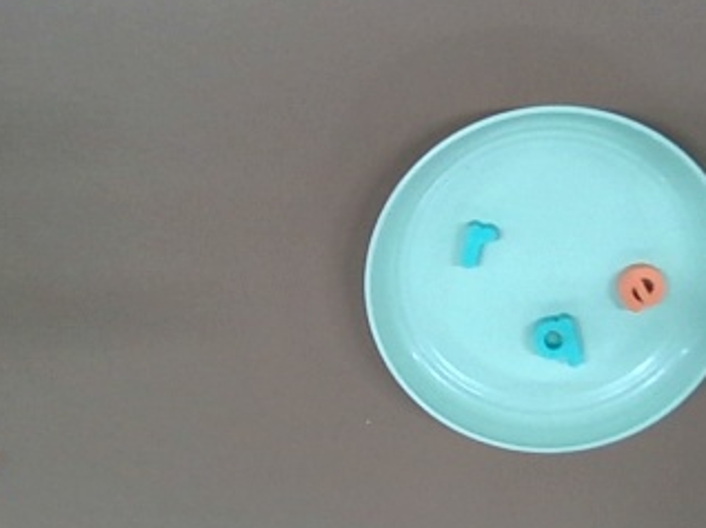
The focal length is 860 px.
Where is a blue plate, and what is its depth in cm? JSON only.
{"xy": [589, 196], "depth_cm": 45.8}
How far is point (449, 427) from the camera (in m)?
0.49
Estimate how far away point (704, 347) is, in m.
0.47
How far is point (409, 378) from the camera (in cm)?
48.3
